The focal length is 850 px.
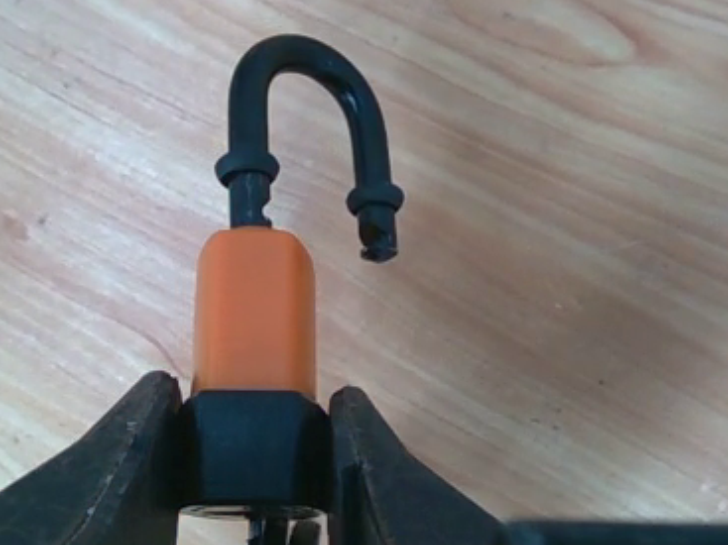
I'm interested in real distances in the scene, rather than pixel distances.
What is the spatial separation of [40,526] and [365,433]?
46 millimetres

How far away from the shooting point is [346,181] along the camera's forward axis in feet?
0.66

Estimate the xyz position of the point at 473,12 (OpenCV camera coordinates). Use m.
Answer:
(0.023, -0.056, 0.189)

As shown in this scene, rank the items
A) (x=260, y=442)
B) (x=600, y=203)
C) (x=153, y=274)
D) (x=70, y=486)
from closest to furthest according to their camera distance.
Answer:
(x=70, y=486) < (x=260, y=442) < (x=600, y=203) < (x=153, y=274)

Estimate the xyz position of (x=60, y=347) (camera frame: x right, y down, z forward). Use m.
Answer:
(-0.081, 0.020, 0.220)

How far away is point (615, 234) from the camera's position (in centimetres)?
19.2

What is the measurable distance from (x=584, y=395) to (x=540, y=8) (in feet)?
0.28

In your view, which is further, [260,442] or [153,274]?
[153,274]

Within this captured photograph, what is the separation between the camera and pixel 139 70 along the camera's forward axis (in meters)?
0.20

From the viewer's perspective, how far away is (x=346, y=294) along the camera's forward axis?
0.20m

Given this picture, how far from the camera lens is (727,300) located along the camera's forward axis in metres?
0.19

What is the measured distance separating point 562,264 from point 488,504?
0.06 m

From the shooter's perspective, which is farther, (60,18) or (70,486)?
(60,18)

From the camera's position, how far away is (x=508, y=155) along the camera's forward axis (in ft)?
0.63

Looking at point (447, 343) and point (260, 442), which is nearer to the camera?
point (260, 442)

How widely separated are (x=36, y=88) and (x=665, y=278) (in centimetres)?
15.6

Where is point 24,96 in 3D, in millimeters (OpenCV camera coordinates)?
(-86, -45, 209)

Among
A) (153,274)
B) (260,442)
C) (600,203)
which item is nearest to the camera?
(260,442)

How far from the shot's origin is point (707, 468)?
0.647 ft

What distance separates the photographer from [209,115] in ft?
0.66

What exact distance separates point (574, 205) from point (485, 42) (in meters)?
0.04

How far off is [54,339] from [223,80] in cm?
8.2

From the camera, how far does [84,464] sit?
0.10 meters
